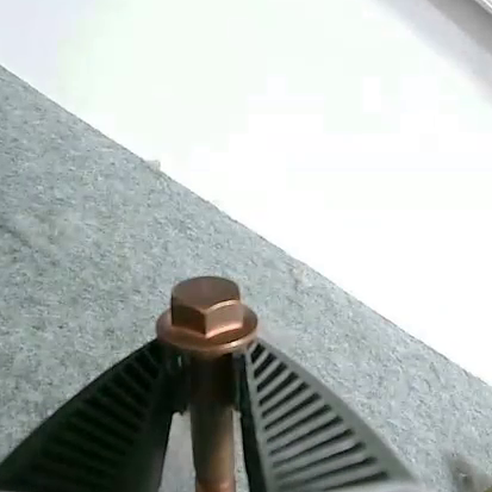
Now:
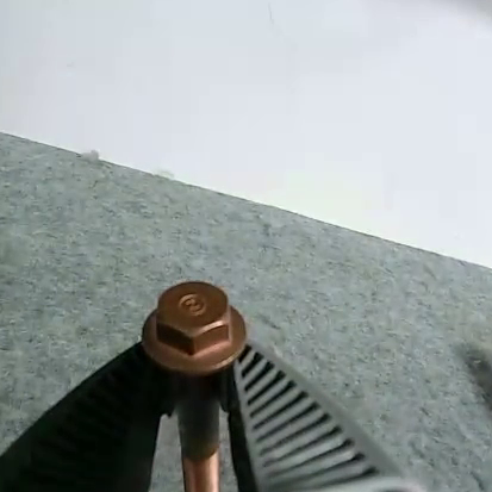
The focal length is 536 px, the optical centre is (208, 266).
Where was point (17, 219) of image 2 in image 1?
[73, 205]
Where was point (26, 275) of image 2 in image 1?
[71, 262]
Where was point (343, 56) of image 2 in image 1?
[418, 148]
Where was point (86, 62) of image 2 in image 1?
[179, 78]
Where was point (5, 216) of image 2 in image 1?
[63, 198]
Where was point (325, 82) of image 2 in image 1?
[394, 166]
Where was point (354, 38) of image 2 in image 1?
[433, 135]
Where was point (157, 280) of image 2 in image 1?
hidden
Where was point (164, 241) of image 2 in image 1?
[202, 267]
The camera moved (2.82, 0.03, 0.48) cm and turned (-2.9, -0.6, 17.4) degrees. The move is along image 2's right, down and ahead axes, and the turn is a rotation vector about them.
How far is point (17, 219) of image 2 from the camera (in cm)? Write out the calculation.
Match in image 1: (73, 205)
Lens distortion: small
Corrected for the turn = (73, 205) rotated by (2.9, 0.6, -17.4) degrees = (62, 221)
Disparity in x = 62 - 17 = 45 px
Pixels from centre = 62 - 208 = -146 px
Depth = (focal length * move right - pixels from centre * move ahead) / disparity = (536 * 2.82 - (-146) * 0.48) / 45 = (1511.52 - (-70.08)) / 45 = 1581.6 / 45 = 35.1 cm
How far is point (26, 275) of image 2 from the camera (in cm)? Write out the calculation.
Match in image 1: (71, 262)
Lens distortion: small
Corrected for the turn = (71, 262) rotated by (2.9, 0.6, -17.4) degrees = (78, 276)
Disparity in x = 78 - 26 = 52 px
Pixels from centre = 78 - 208 = -130 px
Depth = (focal length * move right - pixels from centre * move ahead) / disparity = (536 * 2.82 - (-130) * 0.48) / 52 = (1511.52 - (-62.4)) / 52 = 1573.92 / 52 = 30.3 cm
